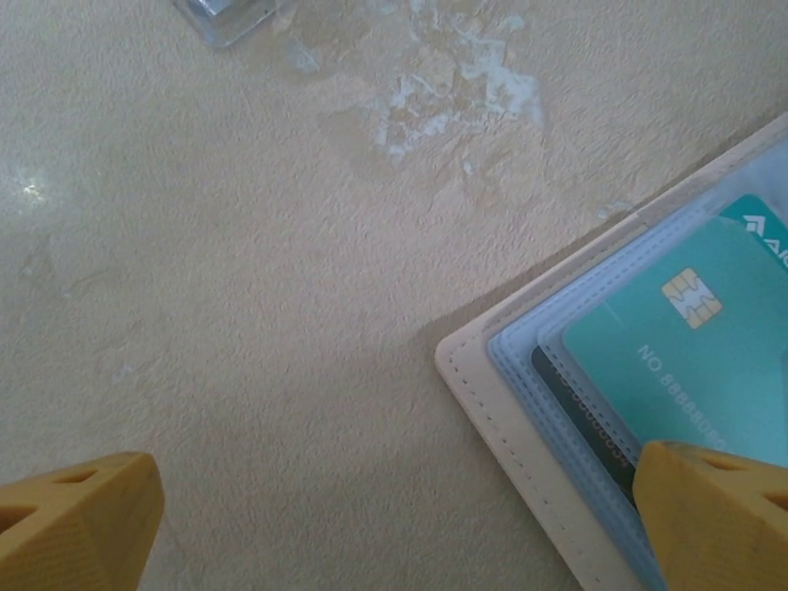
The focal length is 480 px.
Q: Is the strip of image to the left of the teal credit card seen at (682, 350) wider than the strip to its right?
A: yes
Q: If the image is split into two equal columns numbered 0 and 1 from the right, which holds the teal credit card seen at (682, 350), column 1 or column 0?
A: column 0
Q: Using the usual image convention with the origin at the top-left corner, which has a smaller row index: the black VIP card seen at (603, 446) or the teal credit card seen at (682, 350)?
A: the teal credit card
